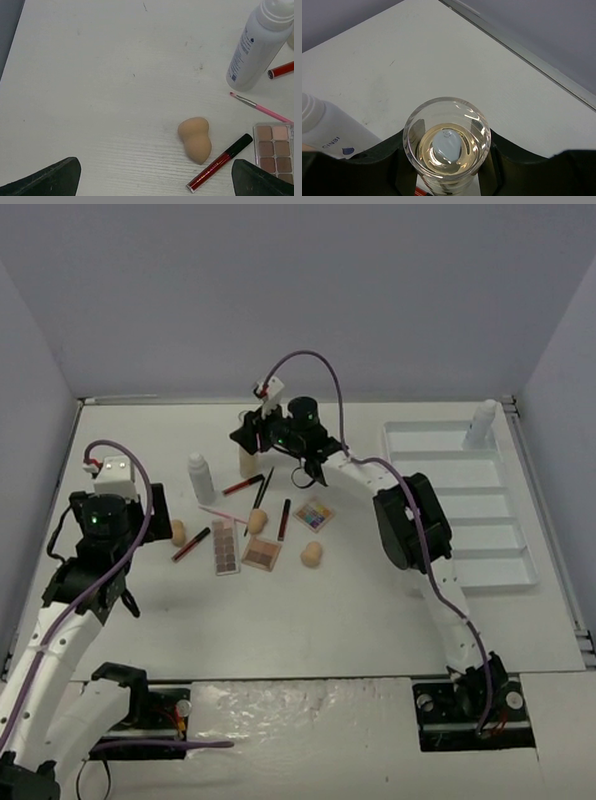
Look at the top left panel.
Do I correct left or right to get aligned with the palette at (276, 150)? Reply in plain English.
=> To center on the palette at (276, 150), the arm must translate right.
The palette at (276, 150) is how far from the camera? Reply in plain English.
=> The z-distance from the camera to the palette at (276, 150) is 33.0 centimeters.
